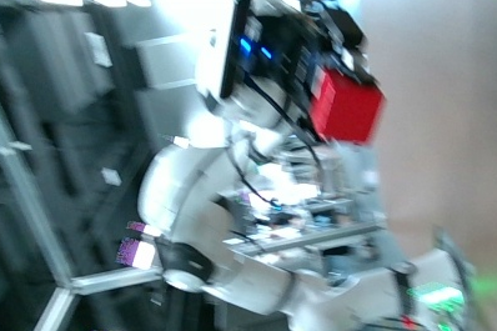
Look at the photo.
How wide should I open the fingers to get around the red block at (345,109)? [cm] Leave out the unit.
6.0
